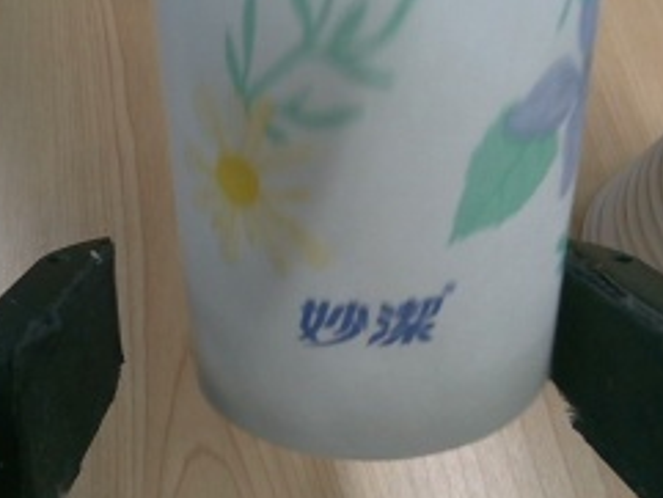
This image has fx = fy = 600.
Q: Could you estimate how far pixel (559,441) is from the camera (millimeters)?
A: 181 mm.
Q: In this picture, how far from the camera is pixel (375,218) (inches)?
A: 2.5 in.
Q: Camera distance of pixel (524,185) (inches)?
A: 2.7 in.
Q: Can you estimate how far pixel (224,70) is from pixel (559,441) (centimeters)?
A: 16.0 cm.
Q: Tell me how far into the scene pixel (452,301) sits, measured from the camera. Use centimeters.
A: 6.8 cm.
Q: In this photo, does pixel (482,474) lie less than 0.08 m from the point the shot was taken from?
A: No.
